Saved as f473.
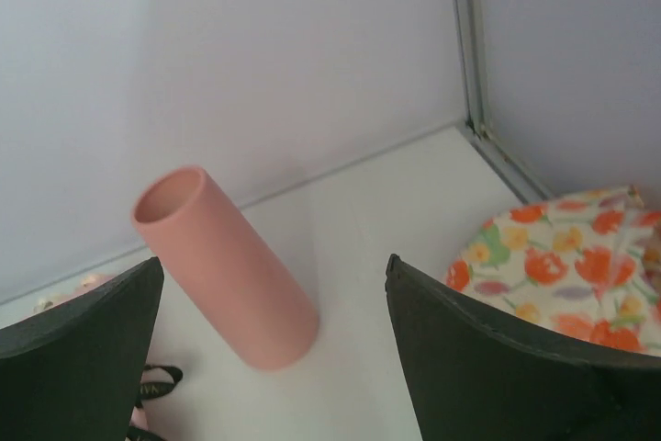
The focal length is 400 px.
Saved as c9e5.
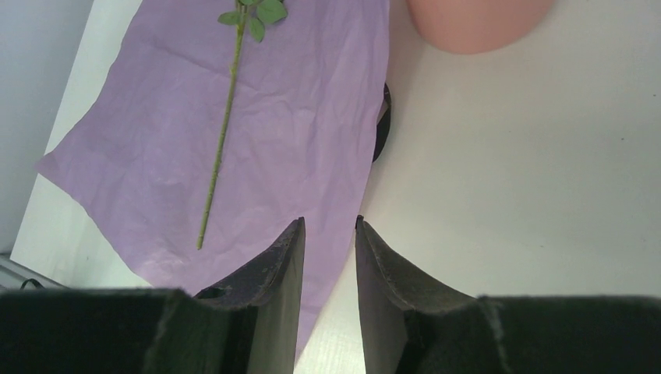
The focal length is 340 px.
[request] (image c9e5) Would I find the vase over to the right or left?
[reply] right
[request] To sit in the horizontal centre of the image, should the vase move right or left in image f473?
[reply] right
